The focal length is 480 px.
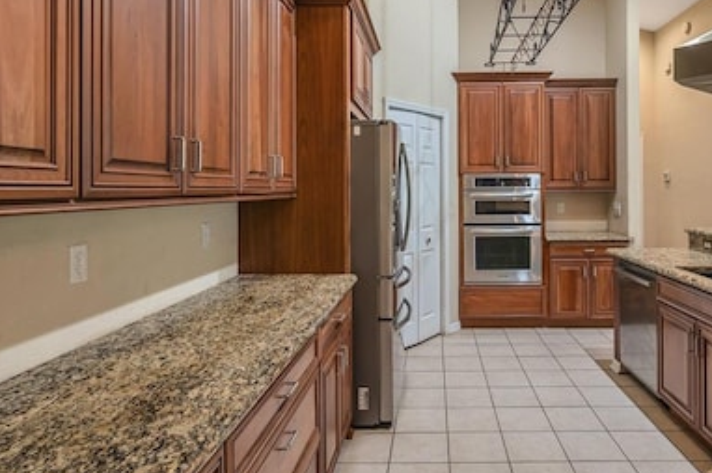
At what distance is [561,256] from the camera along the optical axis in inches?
179

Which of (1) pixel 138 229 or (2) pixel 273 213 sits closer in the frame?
(1) pixel 138 229

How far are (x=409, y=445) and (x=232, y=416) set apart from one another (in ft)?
6.00

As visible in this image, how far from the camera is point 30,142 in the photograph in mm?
1004

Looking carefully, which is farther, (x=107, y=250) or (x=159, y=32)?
(x=107, y=250)

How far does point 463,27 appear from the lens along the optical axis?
506 centimetres

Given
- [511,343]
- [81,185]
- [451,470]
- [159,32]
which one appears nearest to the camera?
[81,185]

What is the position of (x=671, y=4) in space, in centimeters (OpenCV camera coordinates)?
(365, -267, 475)

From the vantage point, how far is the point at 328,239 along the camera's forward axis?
269cm

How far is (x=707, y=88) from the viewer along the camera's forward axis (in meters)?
1.65

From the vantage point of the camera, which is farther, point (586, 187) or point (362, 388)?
point (586, 187)

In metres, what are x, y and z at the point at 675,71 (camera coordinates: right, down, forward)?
(1.28, -0.65, 1.67)

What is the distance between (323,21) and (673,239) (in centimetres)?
495

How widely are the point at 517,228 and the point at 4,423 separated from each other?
4.19 metres

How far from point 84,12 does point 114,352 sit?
0.97m

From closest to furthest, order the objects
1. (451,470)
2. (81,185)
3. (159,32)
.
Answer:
(81,185)
(159,32)
(451,470)

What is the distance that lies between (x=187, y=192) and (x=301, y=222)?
115 cm

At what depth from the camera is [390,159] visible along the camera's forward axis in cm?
271

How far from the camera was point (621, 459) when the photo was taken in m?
2.43

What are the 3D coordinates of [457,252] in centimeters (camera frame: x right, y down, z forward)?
(105, 14, 475)

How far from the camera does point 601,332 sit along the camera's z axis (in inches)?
177

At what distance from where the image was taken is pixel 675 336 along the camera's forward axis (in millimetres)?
2608

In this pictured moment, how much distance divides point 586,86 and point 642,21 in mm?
1841
